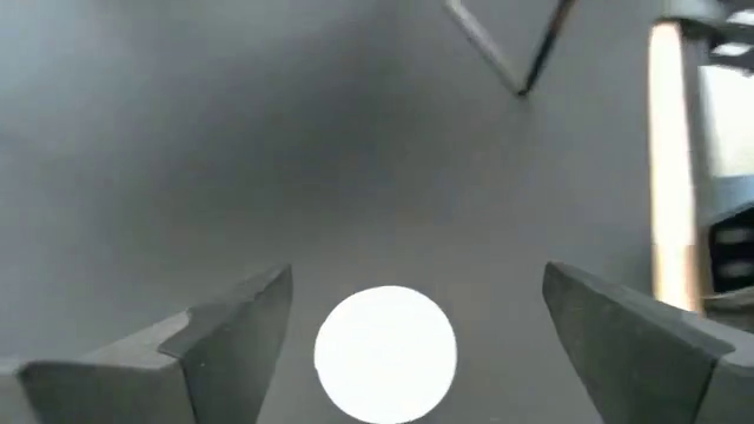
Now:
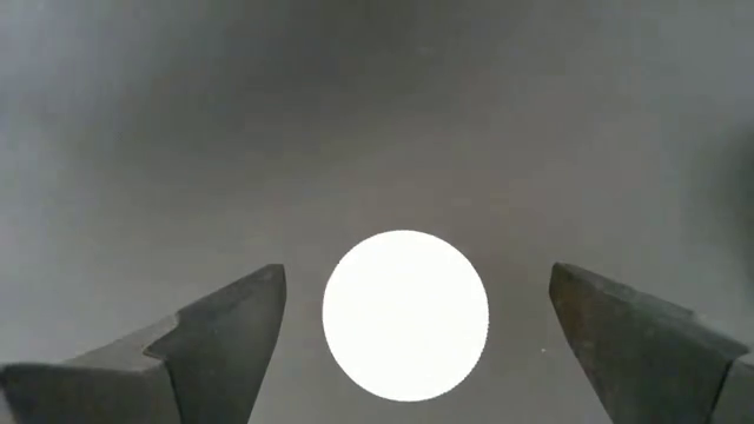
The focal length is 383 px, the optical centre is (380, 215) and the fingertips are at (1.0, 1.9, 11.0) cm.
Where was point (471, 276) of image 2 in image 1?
[443, 320]
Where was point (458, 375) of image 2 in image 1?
[430, 401]
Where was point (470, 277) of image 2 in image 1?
[442, 321]
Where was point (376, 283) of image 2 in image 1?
[365, 325]
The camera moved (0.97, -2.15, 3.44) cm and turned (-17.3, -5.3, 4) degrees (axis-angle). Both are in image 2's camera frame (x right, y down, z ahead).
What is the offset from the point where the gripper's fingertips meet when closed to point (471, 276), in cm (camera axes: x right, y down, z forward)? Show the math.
In image 1: (443, 320)
Lens distortion: small
With the camera's turn undone = (443, 320) rotated by (17.3, 5.3, -4) degrees = (481, 197)
Disparity in y = 197 - 276 = -79 px
Pixels from centre = 197 - 215 = -18 px
Depth = (focal length * move down - pixels from centre * move ahead) / disparity = (383 * (-2.15) - (-18) * 3.44) / (-79) = (-823.45 - (-61.92)) / (-79) = -761.53 / (-79) = 9.6 cm
Right of the camera = (x - centre x) * depth / focal length = (471 - 380) * 9.6 / 383 = 2.3 cm
Down from the camera = (y - centre y) * depth / focal length = (276 - 215) * 9.6 / 383 = 1.5 cm
From the fingertips = (right, down, depth) - fingertips = (2.3, 1.5, 9.6) - (1.0, 1.9, 11.0) = (1.3, -0.4, -1.4) cm
Between the fingers? yes
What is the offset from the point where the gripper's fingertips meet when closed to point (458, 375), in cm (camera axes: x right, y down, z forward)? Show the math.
In image 1: (430, 401)
Lens distortion: small
With the camera's turn undone = (430, 401) rotated by (17.3, 5.3, -4) degrees = (469, 270)
Disparity in y = 270 - 375 = -105 px
Pixels from centre = 270 - 215 = 55 px
Depth = (focal length * move down - pixels from centre * move ahead) / disparity = (383 * (-2.15) - 55 * 3.44) / (-105) = (-823.45 - 189.2) / (-105) = -1012.65 / (-105) = 9.6 cm
Right of the camera = (x - centre x) * depth / focal length = (458 - 380) * 9.6 / 383 = 2.0 cm
Down from the camera = (y - centre y) * depth / focal length = (375 - 215) * 9.6 / 383 = 4.0 cm
From the fingertips = (right, down, depth) - fingertips = (2.0, 4.0, 9.6) - (1.0, 1.9, 11.0) = (1.0, 2.1, -1.4) cm
Between the fingers? maybe
